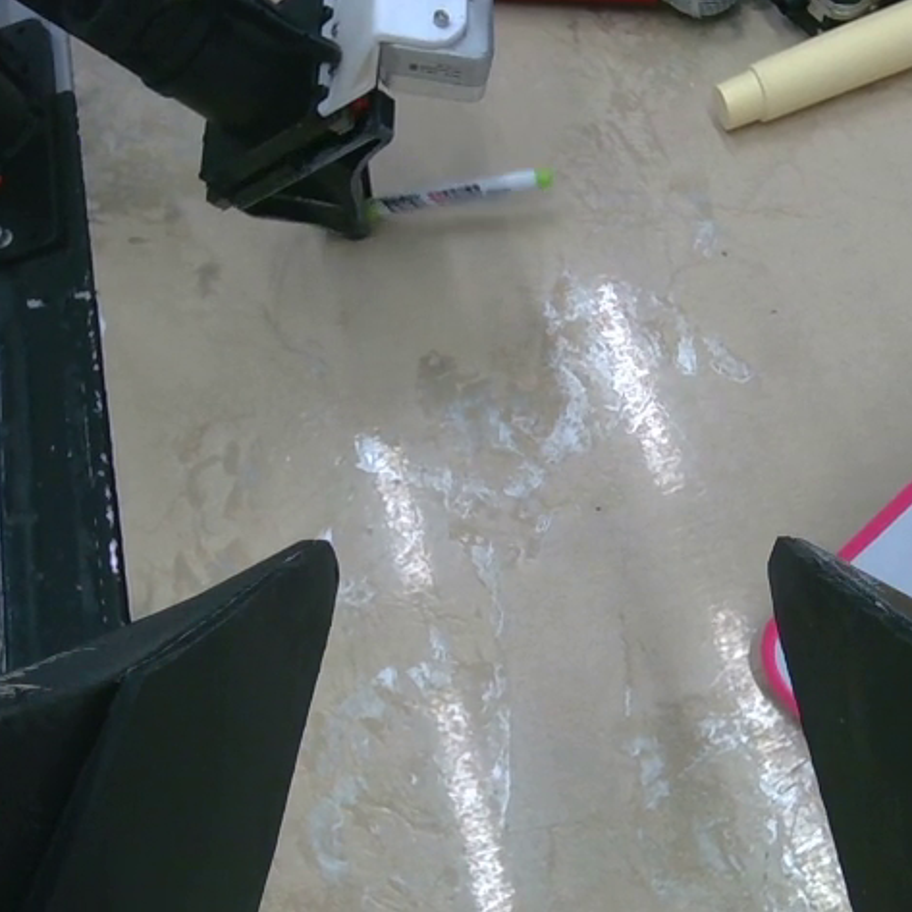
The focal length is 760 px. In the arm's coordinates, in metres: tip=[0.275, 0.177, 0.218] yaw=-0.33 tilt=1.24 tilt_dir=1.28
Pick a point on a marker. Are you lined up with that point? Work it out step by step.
Marker: at (517, 182)
Spot straight below the gripper: (613, 665)
Error right in the picture ≈ -0.046 m
Error up in the picture ≈ 0.263 m
Picture right, in the arm's axes = (cos(yaw), sin(yaw)) = (cos(-0.33), sin(-0.33)) = (0.946, -0.324)
Picture up, in the arm's axes = (-sin(yaw), cos(yaw)) = (0.324, 0.946)
Move = error right × picture right + error up × picture up = -0.046 × (0.946, -0.324) + 0.263 × (0.324, 0.946) = (0.042, 0.264) m
New position = tip + move = (0.275, 0.177) + (0.042, 0.264) = (0.317, 0.441) m
Length of the move = √(0.042² + 0.264²) = 0.267 m
Lined up (within 0.02 m)? 0.267 ≥ 0.02, so no
